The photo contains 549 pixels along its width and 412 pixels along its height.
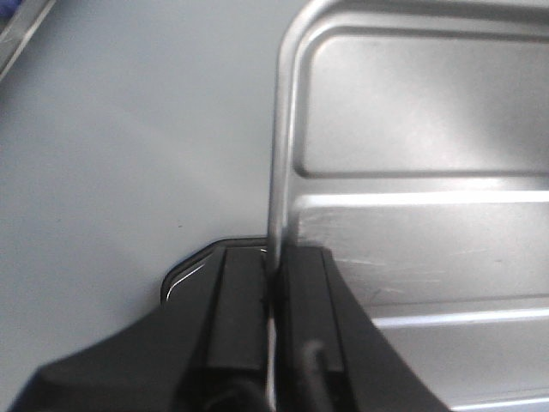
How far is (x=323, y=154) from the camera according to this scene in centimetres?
13.5

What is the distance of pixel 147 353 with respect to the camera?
66mm

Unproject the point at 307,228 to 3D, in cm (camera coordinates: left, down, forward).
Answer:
(-1.4, 1.4, 13.9)

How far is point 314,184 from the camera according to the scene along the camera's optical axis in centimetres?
14.0

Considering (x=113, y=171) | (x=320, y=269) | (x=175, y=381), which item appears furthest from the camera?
(x=113, y=171)

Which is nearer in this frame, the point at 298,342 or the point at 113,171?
the point at 298,342

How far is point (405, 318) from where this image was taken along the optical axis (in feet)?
0.511

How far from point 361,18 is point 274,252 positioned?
66 mm

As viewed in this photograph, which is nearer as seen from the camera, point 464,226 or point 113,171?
point 464,226

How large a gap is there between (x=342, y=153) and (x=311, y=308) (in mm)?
66

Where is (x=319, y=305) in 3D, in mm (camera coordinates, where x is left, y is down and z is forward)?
(-11, 24, 86)

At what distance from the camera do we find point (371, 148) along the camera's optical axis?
140 mm

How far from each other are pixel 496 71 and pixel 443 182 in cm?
3.9

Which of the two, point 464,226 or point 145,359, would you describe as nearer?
point 145,359

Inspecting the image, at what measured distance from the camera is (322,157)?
0.135 metres

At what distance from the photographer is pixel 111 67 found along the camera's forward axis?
0.904m

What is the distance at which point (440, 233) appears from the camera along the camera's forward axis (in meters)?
0.153

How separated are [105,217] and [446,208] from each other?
2.948 feet

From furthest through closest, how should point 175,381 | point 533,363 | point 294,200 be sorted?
point 533,363 → point 294,200 → point 175,381

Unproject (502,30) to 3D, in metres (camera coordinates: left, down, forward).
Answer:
(-0.066, -0.044, 0.120)

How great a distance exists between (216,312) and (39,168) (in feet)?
3.187

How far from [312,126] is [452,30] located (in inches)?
1.81

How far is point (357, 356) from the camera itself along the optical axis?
0.231ft
